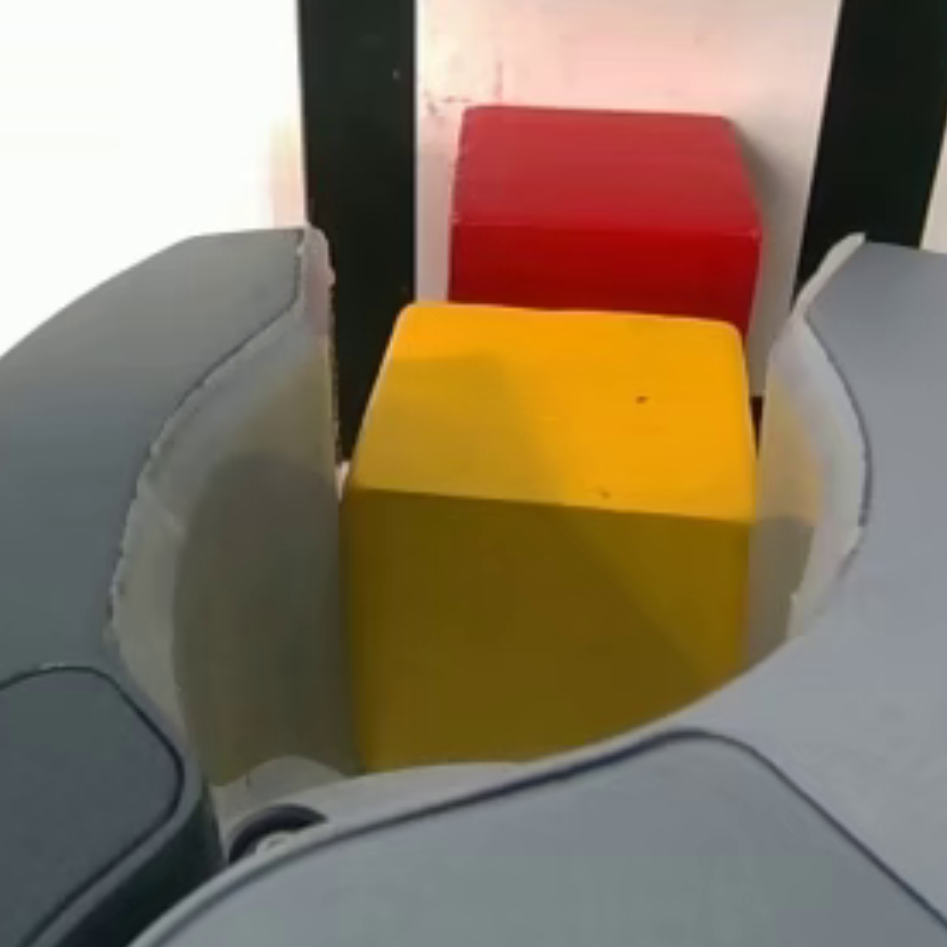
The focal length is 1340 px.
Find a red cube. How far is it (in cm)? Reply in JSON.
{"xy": [586, 210], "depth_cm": 17.4}
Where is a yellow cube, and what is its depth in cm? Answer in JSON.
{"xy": [524, 603], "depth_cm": 12.4}
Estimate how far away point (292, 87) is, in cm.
20.8
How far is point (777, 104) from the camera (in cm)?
19.9
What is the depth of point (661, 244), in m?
0.17
